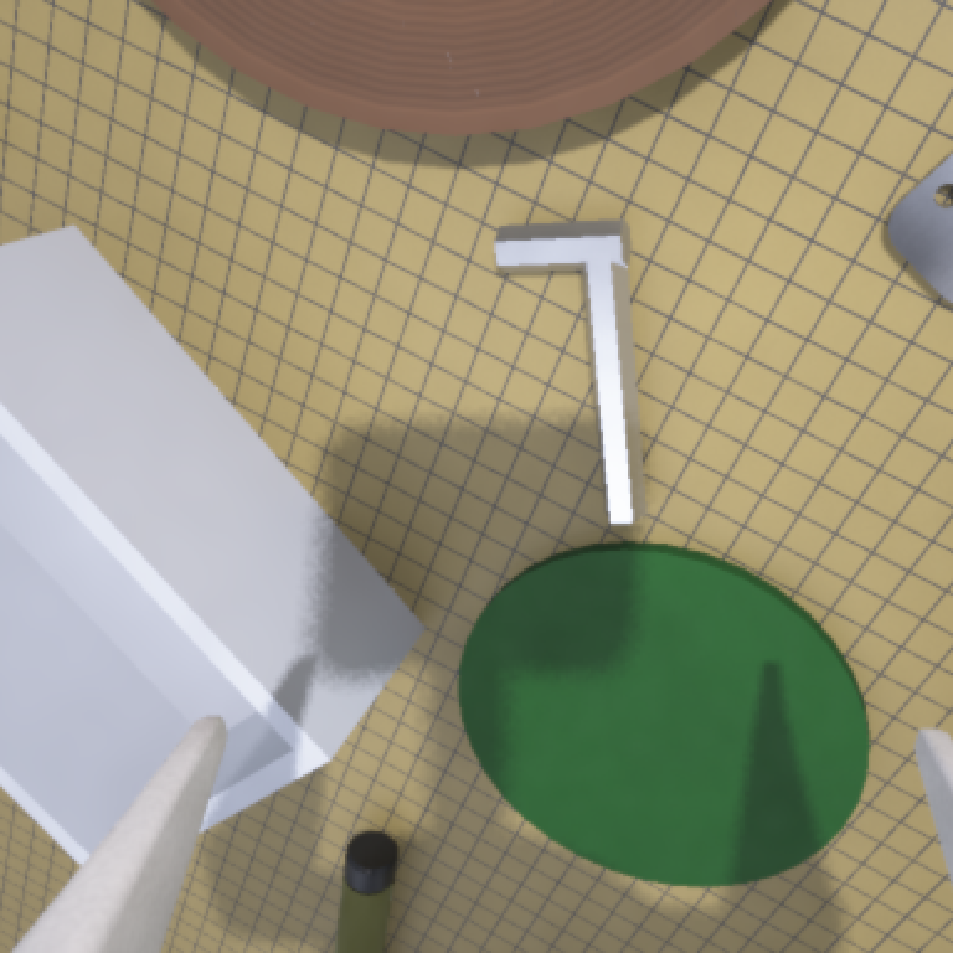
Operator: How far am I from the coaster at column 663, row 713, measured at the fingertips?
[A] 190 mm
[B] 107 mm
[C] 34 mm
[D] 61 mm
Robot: B
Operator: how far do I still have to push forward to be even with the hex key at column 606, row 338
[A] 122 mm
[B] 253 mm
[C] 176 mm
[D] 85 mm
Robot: D
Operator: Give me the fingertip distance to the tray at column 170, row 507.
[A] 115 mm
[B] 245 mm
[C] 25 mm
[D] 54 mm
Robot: A
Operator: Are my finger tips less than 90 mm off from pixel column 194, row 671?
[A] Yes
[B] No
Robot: B
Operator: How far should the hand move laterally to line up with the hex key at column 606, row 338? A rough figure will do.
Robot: right: 6 mm
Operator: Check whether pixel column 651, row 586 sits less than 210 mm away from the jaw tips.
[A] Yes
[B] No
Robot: A
